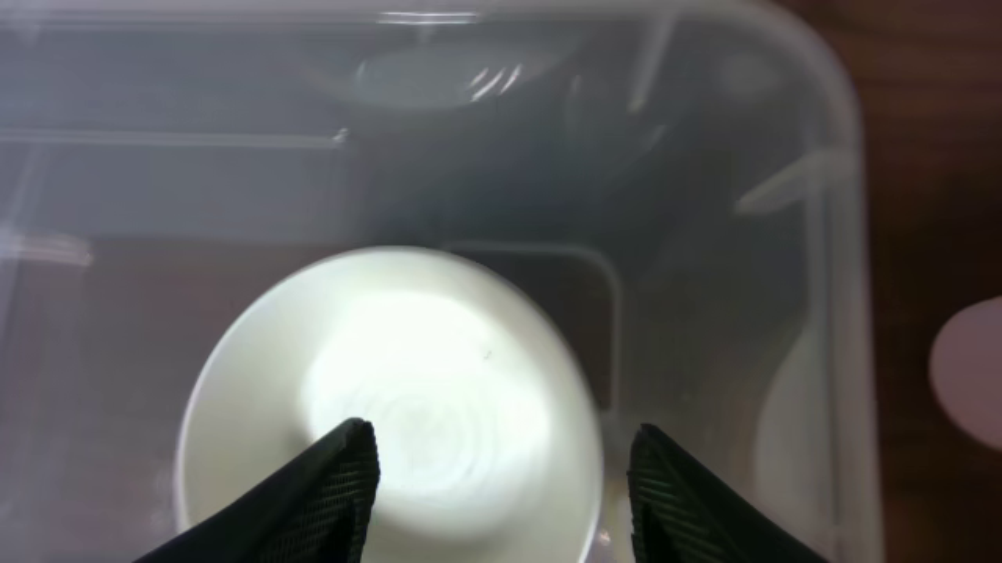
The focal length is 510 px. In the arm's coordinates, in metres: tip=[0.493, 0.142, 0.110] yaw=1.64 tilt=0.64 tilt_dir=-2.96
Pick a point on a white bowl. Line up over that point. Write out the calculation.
White bowl: at (443, 351)
Spot straight below the gripper: (517, 427)
Offset right in the image ≈ -0.028 m
Offset up in the image ≈ 0.027 m
Image right, in the arm's axes = (cos(yaw), sin(yaw)) = (cos(1.64), sin(1.64)) = (-0.069, 0.998)
Image up, in the arm's axes = (-sin(yaw), cos(yaw)) = (-0.998, -0.069)
Move = offset right × image right + offset up × image up = -0.028 × (-0.069, 0.998) + 0.027 × (-0.998, -0.069) = (-0.025, -0.030) m
Goal = tip + move = (0.493, 0.142) + (-0.025, -0.030) = (0.468, 0.112) m
Length of the move = √((-0.025)² + (-0.030)²) = 0.039 m
Lined up to begin with (within 0.02 m)? 0.039 ≥ 0.02, so no
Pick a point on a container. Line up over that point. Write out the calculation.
Container: at (245, 138)
Spot straight below the gripper: (517, 427)
Offset right in the image ≈ -0.128 m
Offset up in the image ≈ 0.126 m
Image right, in the arm's axes = (cos(yaw), sin(yaw)) = (cos(1.64), sin(1.64)) = (-0.069, 0.998)
Image up, in the arm's axes = (-sin(yaw), cos(yaw)) = (-0.998, -0.069)
Move = offset right × image right + offset up × image up = -0.128 × (-0.069, 0.998) + 0.126 × (-0.998, -0.069) = (-0.117, -0.136) m
Goal = tip + move = (0.493, 0.142) + (-0.117, -0.136) = (0.376, 0.006) m
Length of the move = √((-0.117)² + (-0.136)²) = 0.179 m
Lined up to begin with (within 0.02 m)? 0.179 ≥ 0.02, so no
